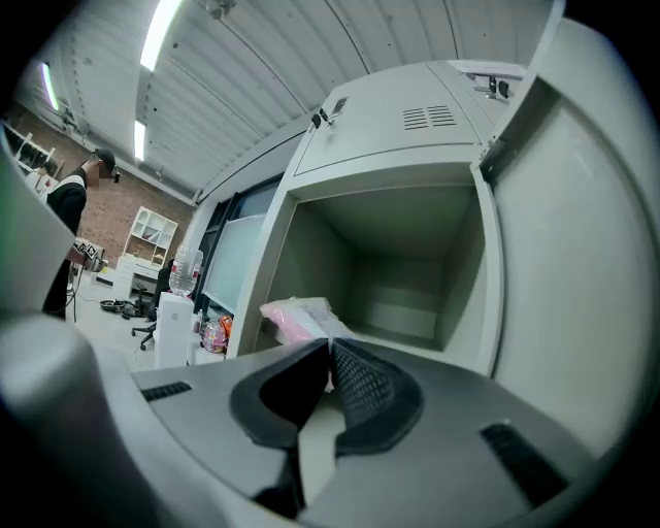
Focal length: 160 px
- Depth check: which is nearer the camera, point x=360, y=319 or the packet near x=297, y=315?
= packet near x=297, y=315
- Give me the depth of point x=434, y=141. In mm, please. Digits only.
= 127
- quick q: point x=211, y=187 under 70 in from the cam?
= Nope
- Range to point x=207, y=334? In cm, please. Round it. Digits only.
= 119
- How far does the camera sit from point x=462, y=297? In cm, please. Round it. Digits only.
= 19
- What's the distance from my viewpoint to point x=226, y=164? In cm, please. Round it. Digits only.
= 215
